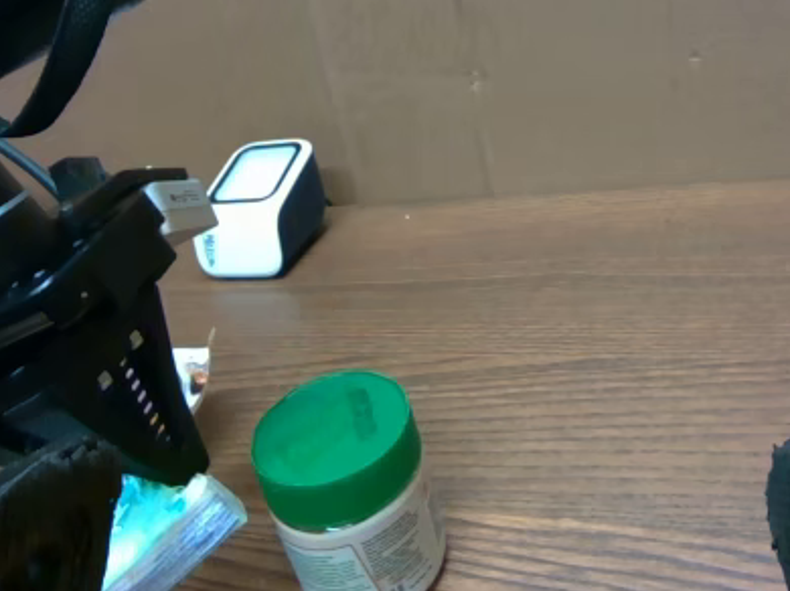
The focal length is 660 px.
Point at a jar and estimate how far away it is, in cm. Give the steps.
Position in the image: (351, 500)
Opposite edges: (274, 515), (425, 468)
Size in the image = sqrt((425 - 274)^2 + (515 - 468)^2) = 158 px
Actual size: about 6.0 cm
Depth = focal length * actual size / size in the image = 660 * 6.0 / 158 = 25.1 cm
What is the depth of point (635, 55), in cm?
56.8
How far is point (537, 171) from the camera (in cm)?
63.9
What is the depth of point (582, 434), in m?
0.351
